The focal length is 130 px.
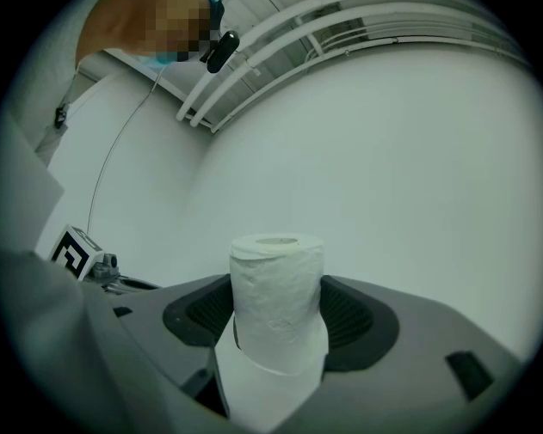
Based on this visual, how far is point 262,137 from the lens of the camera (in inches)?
25.71

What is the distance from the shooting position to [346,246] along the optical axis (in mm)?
270

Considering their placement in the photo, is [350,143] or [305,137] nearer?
[350,143]

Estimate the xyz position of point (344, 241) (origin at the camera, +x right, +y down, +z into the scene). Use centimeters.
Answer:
(16.9, 5.7, 27.6)

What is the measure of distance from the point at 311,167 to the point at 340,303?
406mm

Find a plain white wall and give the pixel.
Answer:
(410, 169)

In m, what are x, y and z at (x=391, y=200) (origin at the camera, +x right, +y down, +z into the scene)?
(0.273, -0.036, 0.233)

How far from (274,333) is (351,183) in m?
0.35

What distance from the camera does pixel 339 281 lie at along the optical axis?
71 mm

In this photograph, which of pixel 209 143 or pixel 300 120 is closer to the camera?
pixel 300 120

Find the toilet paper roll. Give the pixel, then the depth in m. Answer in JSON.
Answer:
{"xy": [278, 285], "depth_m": 0.068}

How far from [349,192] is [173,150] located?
1.51 metres

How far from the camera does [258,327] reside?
7.1cm

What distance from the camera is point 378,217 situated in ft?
0.80

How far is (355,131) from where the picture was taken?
13.13 inches

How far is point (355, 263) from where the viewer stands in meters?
0.25

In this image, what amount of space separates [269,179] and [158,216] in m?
1.02

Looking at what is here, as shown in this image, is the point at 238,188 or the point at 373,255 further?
the point at 238,188

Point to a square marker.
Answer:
[73, 252]

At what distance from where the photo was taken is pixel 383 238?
0.739 feet
